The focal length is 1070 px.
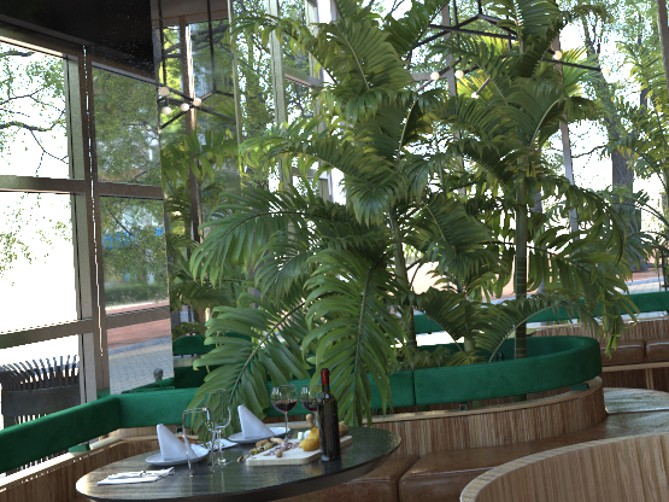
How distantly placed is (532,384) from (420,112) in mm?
1581

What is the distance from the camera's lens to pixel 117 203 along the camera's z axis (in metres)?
5.74

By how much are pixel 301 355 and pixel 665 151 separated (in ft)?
16.6

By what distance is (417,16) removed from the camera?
609 centimetres

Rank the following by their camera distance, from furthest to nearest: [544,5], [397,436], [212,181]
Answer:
[212,181]
[544,5]
[397,436]

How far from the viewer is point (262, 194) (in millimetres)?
5878

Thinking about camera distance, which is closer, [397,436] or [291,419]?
[397,436]

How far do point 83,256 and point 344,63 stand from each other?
5.55 feet

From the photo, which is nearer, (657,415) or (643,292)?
(657,415)

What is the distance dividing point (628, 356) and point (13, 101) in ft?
17.1

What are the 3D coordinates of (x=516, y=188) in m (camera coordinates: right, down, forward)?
(0.97, -0.33, 5.71)

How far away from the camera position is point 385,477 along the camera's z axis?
186 inches

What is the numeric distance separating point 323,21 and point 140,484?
256 inches

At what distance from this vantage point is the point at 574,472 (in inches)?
60.2

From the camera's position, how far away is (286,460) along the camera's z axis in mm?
3734

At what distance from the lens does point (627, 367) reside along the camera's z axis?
8.45m

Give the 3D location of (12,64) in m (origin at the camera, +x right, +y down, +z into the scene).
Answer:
(-1.50, -0.89, 5.29)

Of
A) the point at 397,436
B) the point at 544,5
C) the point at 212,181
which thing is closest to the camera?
the point at 397,436

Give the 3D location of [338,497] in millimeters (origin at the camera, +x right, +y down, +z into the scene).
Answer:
(31, 1043, 4782)

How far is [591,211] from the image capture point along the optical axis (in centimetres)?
556

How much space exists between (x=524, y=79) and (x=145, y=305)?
2241mm

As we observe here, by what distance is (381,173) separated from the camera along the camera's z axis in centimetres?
585

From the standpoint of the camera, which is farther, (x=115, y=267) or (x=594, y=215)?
(x=594, y=215)
